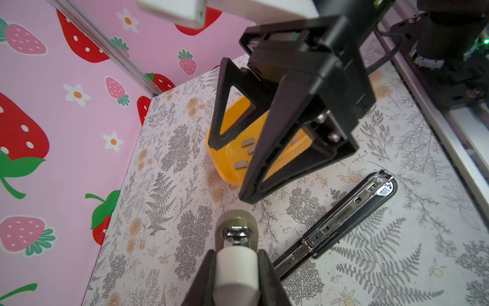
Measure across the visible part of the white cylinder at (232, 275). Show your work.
Real span ~ 1.9 cm
Endpoints: (215, 275), (258, 275)
Span in pixels = 258 - 215 = 43 px
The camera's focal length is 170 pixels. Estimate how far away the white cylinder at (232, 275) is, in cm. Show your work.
Distance = focal length * real span / span in pixels = 170 * 1.9 / 43 = 7.5 cm
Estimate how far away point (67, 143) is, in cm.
45.7
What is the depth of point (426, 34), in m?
0.252
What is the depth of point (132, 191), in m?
0.493
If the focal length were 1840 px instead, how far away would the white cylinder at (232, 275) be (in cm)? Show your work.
Distance = focal length * real span / span in pixels = 1840 * 1.9 / 43 = 81.3 cm
